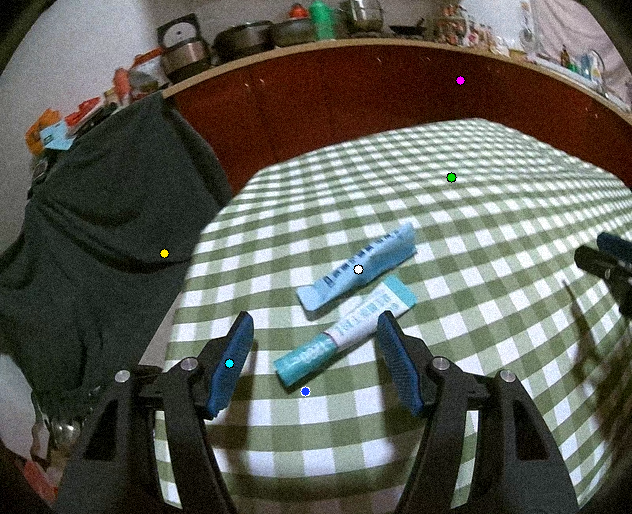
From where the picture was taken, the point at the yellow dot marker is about one hundred four centimetres away.
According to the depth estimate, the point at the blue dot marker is eleven centimetres from the camera.
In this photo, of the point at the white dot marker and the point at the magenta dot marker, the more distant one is the point at the magenta dot marker.
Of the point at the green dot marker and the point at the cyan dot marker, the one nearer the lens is the point at the cyan dot marker.
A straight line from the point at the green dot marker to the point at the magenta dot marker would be one hundred seventy-three centimetres long.
